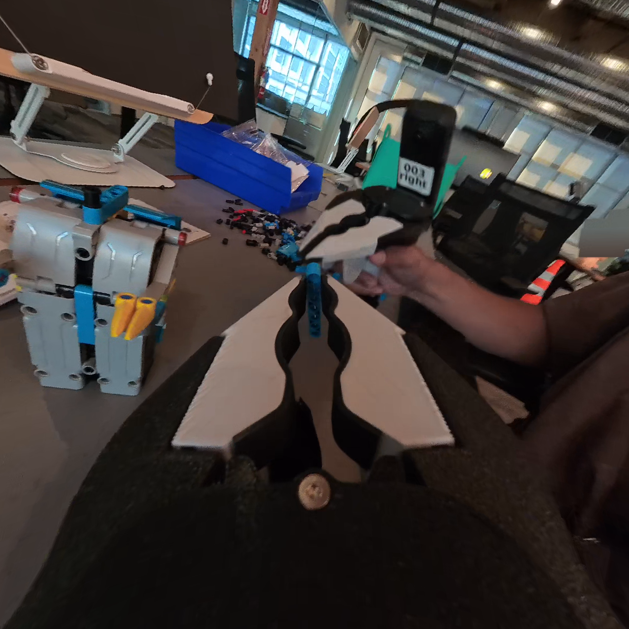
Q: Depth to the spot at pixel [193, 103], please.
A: 46.7 cm.
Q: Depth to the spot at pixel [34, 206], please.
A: 13.1 cm.
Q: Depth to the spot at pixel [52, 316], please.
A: 15.3 cm.
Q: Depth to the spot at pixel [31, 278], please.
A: 14.0 cm.
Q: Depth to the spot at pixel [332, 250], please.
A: 22.8 cm.
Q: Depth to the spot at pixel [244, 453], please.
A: 6.5 cm.
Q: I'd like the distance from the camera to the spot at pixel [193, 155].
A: 60.5 cm.
